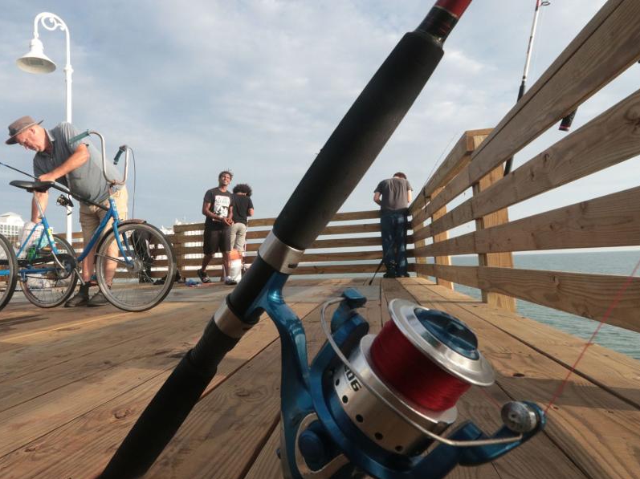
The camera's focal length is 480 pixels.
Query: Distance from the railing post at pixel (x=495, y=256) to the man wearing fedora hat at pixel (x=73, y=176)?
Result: approx 3.07 m
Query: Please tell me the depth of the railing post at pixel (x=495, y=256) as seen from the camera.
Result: 3.13 m from the camera.
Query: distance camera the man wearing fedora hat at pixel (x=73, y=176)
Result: Looks like 3.58 m.
